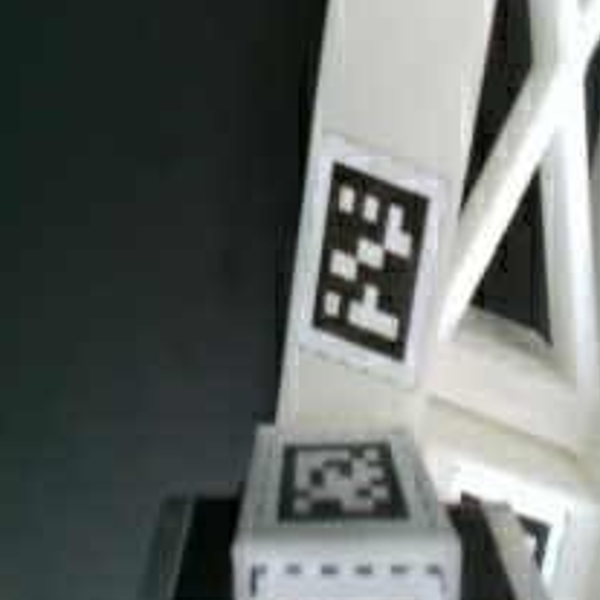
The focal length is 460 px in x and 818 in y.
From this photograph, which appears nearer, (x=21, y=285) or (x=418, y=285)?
(x=418, y=285)

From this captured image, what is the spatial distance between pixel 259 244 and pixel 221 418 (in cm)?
4.9

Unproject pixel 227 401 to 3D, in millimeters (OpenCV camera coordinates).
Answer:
(-33, 26, 207)

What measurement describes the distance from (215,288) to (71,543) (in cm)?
10.1

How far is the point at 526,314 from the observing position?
0.20m

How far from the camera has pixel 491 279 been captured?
19.5 cm

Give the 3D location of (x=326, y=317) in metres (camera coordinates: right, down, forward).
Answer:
(0.006, 0.002, 0.098)

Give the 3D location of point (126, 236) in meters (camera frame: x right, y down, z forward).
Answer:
(-0.075, -0.016, 0.199)

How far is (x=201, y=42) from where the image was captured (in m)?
0.19

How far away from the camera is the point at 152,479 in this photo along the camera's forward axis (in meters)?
0.21

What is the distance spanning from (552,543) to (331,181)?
7.3cm

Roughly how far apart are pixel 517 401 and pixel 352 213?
0.05 meters

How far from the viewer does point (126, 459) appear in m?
0.21

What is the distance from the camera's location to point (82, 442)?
0.698ft

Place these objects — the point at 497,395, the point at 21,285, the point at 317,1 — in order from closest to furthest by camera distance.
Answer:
the point at 497,395
the point at 317,1
the point at 21,285

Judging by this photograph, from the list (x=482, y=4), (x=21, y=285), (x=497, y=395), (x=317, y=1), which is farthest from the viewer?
(x=21, y=285)

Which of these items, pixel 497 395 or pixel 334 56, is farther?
pixel 497 395

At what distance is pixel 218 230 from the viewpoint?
197 mm

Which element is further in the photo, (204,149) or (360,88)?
(204,149)

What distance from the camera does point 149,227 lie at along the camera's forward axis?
19.8 cm

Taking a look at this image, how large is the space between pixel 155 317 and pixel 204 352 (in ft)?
0.08

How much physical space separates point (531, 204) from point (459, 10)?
0.398ft

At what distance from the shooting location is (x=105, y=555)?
0.722 feet
